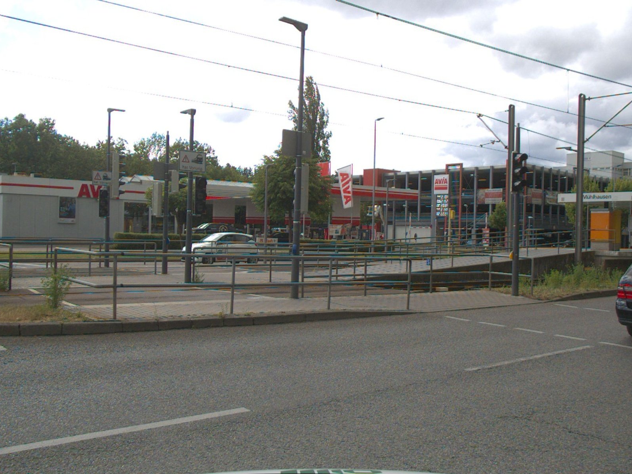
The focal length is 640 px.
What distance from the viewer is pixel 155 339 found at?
27.6 ft

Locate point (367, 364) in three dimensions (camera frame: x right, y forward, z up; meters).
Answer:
(0.59, 7.34, -1.39)

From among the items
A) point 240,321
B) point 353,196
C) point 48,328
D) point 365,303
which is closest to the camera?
point 48,328

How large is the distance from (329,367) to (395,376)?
77cm

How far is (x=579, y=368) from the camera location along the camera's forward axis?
760 cm

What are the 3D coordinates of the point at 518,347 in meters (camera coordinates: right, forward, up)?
(2.79, 8.87, -1.44)

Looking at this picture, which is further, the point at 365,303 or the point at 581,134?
the point at 581,134

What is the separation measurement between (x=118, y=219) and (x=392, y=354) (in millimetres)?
42913

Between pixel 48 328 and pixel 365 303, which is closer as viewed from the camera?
pixel 48 328

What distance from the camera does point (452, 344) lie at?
8838mm

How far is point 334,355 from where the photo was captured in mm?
7872

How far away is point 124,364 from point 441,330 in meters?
5.13

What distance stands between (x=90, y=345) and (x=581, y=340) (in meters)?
6.97

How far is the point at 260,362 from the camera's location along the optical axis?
7.30 metres

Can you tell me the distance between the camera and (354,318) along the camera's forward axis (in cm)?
1088

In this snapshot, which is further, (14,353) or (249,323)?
(249,323)

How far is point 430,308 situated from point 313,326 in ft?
11.6

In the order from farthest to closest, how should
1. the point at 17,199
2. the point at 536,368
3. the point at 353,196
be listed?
the point at 353,196 → the point at 17,199 → the point at 536,368

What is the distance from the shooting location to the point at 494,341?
30.0ft

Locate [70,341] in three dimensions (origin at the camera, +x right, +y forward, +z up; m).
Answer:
(-3.07, 7.92, -1.24)

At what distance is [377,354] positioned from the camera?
7994 mm

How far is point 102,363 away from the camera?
6826 mm

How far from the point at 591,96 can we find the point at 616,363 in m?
21.8
